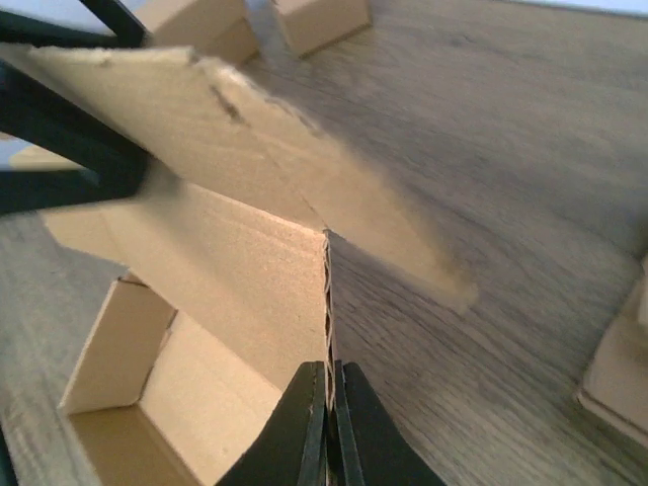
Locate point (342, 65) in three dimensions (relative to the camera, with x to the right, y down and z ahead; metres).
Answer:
(0.027, -0.229, 0.507)

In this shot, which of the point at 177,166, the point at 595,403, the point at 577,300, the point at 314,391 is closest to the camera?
the point at 314,391

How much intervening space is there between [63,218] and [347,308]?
21.3cm

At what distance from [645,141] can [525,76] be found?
132 mm

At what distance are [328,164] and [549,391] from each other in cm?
25.0

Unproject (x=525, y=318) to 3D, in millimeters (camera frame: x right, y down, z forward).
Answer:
(142, 53, 274)

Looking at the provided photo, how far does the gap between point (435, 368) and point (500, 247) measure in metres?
0.11

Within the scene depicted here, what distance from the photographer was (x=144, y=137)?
0.11m

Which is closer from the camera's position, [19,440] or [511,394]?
[511,394]

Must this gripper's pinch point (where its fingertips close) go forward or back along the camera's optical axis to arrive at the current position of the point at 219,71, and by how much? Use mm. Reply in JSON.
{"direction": "back", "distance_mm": 28}

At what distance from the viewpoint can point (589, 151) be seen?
0.33m

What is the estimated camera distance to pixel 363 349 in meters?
0.30

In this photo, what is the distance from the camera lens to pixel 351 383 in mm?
80

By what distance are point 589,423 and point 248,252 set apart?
237mm

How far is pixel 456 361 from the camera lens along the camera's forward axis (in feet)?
0.89

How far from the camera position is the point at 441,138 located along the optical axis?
1.277 feet

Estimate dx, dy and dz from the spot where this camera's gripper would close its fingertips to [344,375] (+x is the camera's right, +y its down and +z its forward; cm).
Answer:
(0.3, -0.6, -1.0)

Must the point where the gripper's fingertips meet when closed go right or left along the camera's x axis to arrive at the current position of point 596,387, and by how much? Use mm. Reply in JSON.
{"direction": "right", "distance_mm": 149}

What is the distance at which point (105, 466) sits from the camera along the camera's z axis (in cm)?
22.7

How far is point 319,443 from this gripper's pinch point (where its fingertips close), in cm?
3.4

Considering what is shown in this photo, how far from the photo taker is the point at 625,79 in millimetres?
363

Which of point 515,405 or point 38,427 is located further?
point 38,427

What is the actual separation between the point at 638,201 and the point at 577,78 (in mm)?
155

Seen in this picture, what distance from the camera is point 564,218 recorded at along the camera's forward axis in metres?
0.31

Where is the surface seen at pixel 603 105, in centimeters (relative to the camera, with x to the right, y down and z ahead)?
(25.6, -12.4, 35.4)

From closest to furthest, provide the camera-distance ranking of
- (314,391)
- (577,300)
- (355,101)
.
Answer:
(314,391) < (577,300) < (355,101)

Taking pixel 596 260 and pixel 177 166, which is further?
pixel 596 260
